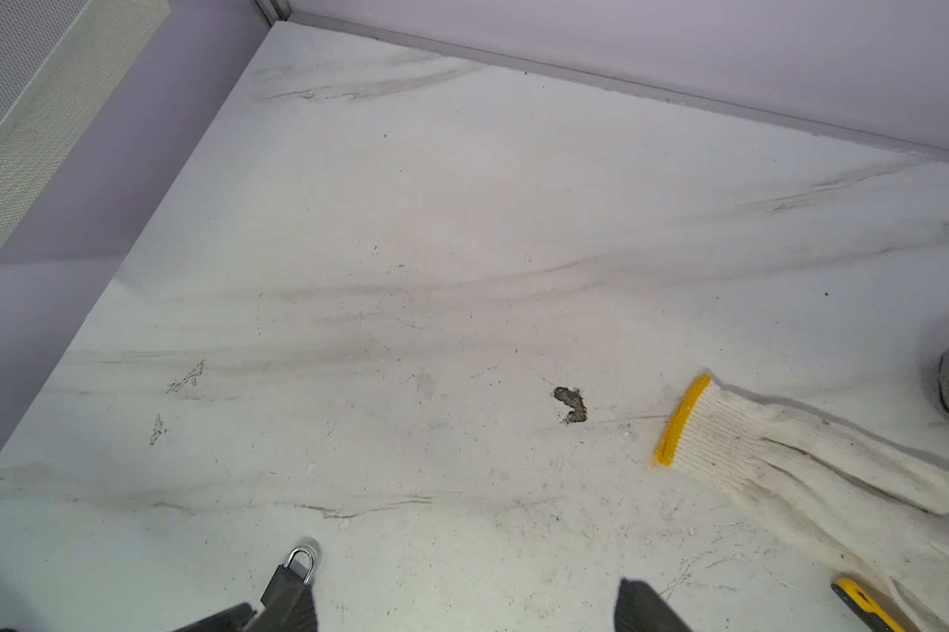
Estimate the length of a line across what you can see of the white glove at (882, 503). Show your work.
Physical size: about 8.4 cm
Opposite edges: (836, 571), (916, 456)
Apparent size = sqrt((916 - 836)^2 + (571 - 456)^2) = 140 px
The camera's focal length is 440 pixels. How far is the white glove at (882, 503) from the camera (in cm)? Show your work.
Distance from the camera = focal length * physical size / apparent size = 440 * 8.4 / 140 = 26.4 cm
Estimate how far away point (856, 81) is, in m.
0.332
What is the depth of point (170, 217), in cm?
50.7
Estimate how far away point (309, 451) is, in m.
0.382
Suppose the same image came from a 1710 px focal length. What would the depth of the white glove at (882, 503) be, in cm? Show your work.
Distance from the camera = focal length * physical size / apparent size = 1710 * 8.4 / 140 = 102.6 cm
